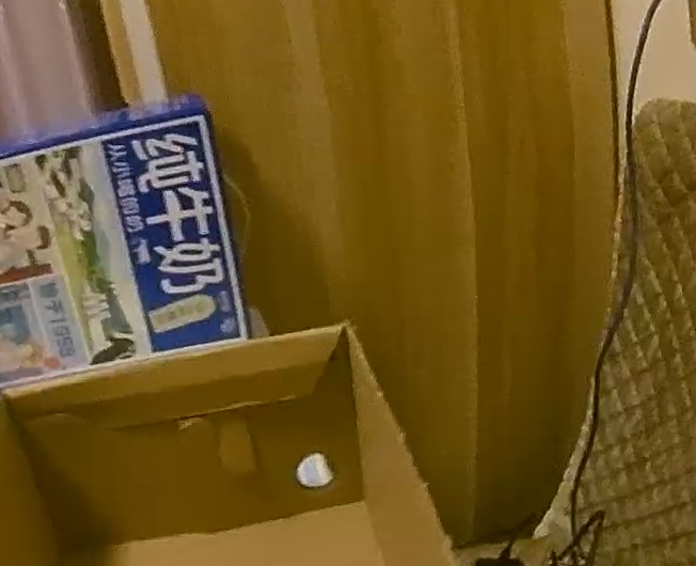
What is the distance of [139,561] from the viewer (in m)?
0.474

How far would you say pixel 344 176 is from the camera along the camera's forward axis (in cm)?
82.0

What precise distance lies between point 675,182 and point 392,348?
37.0cm

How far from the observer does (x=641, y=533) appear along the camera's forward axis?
2.632ft

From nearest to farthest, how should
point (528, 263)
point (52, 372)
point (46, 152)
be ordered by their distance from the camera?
point (46, 152)
point (52, 372)
point (528, 263)

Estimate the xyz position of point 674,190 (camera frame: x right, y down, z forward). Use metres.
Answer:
(0.322, -0.102, 0.738)

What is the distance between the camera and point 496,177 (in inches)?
34.61

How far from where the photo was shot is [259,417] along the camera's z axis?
0.470 m

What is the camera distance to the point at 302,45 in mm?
762

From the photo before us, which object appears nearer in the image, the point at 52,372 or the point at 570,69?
the point at 52,372

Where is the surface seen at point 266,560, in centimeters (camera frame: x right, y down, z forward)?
(-4.8, 17.0, 47.1)

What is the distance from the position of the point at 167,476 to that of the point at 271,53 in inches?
17.55

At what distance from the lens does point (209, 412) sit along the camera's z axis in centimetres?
46.2

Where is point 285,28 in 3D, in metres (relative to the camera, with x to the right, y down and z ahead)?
(-0.049, -0.248, 0.751)

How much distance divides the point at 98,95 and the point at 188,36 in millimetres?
835

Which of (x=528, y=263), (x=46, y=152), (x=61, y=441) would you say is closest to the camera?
(x=61, y=441)

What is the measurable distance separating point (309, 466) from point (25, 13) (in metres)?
1.253

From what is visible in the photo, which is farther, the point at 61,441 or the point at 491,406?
the point at 491,406

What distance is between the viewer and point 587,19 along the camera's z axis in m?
0.846

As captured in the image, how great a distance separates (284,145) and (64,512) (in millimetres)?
441

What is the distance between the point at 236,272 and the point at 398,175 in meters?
0.228

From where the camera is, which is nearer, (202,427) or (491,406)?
(202,427)

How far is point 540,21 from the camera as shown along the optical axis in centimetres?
83.2
